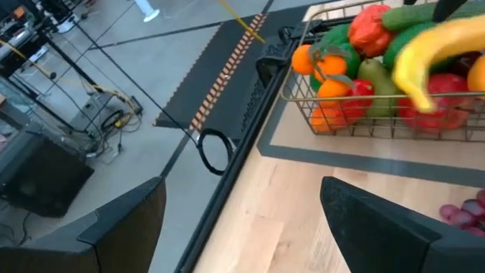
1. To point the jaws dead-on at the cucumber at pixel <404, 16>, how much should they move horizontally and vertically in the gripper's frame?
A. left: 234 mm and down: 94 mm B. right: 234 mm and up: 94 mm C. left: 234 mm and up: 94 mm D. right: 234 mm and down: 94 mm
B.
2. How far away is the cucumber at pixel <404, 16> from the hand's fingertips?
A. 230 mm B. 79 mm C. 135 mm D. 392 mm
D.
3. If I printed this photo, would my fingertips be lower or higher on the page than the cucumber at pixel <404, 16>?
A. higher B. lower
B.
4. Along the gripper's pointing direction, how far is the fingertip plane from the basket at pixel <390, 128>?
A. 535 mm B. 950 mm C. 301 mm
C.
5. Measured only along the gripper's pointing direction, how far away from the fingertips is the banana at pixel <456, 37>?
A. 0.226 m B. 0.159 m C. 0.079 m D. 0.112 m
A.
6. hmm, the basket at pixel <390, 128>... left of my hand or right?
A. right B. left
A.
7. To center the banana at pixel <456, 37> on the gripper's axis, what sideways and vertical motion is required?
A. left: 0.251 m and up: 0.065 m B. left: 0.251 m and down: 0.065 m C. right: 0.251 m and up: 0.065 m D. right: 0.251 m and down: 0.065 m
C.
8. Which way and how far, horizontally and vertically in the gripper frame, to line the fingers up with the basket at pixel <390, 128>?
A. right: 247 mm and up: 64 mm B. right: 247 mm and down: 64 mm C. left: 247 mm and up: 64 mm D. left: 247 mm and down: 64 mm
B.
